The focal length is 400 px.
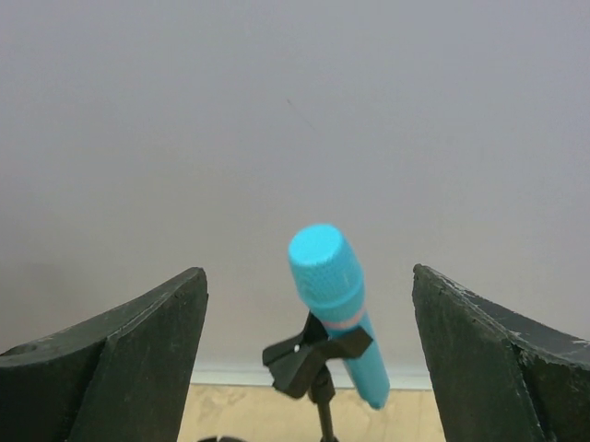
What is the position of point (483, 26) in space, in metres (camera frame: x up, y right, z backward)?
(0.153, 0.148, -0.308)

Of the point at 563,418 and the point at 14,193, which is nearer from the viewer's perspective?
the point at 563,418

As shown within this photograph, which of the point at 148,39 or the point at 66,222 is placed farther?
the point at 66,222

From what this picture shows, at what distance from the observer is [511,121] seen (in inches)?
13.88

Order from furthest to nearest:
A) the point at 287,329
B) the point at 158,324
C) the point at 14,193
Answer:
the point at 287,329, the point at 14,193, the point at 158,324

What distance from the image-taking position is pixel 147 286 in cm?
55.4

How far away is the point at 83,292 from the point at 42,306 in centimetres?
8.5

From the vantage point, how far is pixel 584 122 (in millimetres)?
345

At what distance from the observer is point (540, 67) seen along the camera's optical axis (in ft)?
1.054

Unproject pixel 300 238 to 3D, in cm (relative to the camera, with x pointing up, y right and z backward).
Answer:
(-1.1, 0.4, -24.9)

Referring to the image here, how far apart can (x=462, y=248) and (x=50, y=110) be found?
0.459 meters

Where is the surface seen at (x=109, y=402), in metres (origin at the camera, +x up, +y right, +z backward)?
(-0.034, -0.035, -0.076)

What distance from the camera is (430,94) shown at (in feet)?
1.136

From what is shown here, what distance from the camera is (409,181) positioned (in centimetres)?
40.5

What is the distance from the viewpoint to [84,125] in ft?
1.340

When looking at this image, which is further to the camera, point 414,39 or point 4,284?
point 4,284

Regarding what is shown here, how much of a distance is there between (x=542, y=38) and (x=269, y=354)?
327mm

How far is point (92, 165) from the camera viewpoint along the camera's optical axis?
1.437 ft

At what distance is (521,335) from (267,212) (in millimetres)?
384

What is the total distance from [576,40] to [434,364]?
0.321 meters

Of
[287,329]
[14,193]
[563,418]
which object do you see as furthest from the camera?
[287,329]

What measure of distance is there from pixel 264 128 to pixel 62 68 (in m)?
0.191

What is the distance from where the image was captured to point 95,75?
1.225ft
